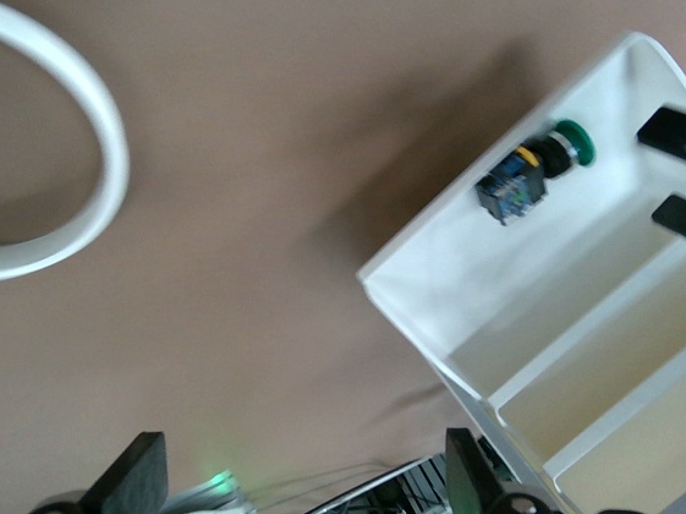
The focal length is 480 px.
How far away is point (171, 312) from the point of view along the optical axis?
396 millimetres

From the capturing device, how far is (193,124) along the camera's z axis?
1.017ft

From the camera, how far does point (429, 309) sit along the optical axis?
0.407m

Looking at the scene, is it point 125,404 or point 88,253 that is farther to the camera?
point 125,404

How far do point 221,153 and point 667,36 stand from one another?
426mm

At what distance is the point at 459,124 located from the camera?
1.324 feet

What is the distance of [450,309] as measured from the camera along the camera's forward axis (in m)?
0.422

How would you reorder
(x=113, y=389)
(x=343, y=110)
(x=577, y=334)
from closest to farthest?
1. (x=343, y=110)
2. (x=577, y=334)
3. (x=113, y=389)

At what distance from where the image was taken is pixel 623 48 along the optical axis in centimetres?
31.8

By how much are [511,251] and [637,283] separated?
0.100 meters

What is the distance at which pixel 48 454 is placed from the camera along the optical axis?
1.422 feet

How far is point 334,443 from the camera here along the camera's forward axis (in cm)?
64.8

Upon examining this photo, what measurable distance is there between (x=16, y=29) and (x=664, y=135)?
38.9 centimetres

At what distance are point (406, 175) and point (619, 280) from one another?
205 millimetres

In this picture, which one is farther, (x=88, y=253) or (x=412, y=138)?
(x=412, y=138)

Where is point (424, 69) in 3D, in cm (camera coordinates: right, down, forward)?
(6.2, -14.2, 35.8)

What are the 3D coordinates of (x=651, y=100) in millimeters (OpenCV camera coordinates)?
(234, -118, 360)

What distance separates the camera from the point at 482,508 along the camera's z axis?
0.112 meters

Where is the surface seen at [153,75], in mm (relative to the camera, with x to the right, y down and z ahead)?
(-114, -109, 282)

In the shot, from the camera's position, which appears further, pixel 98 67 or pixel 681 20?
pixel 681 20

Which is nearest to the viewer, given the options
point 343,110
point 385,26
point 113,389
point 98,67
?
point 98,67

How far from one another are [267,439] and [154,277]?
298mm

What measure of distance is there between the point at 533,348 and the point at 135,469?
0.368m
